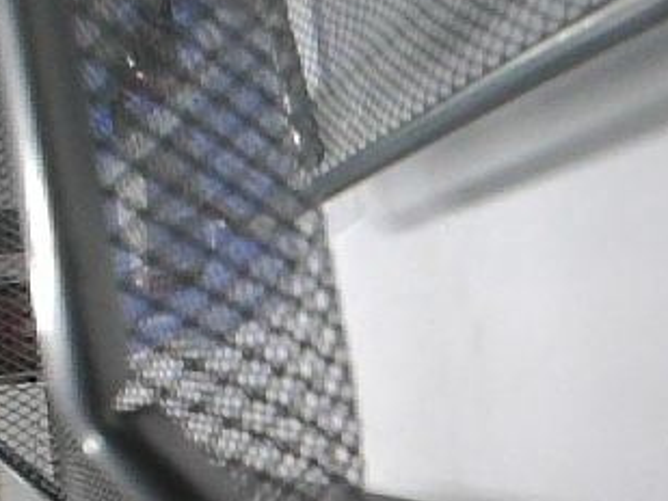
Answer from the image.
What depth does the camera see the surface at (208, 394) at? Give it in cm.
10.0 centimetres
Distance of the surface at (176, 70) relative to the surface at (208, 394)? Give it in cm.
3.2 centimetres
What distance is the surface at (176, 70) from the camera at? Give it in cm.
10.5 centimetres
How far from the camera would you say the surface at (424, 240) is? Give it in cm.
28.3 centimetres
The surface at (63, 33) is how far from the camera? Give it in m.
0.078 metres
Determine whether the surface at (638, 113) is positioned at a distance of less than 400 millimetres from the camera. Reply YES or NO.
YES
